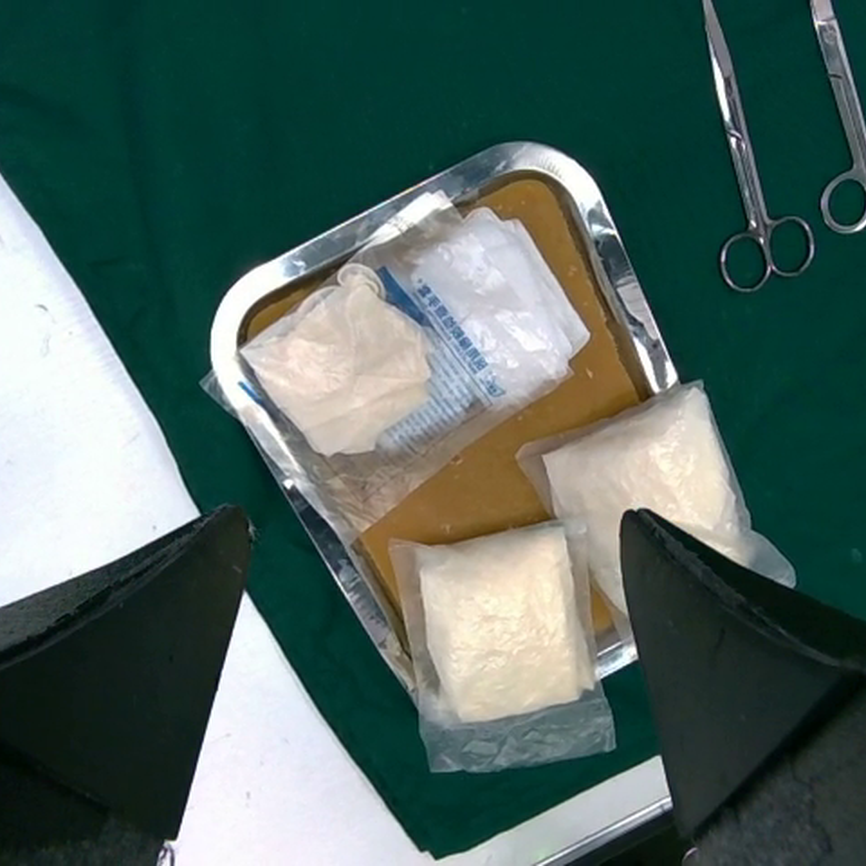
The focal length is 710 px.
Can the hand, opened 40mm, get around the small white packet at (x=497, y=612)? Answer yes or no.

no

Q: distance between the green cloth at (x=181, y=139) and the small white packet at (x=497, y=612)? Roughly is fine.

254mm

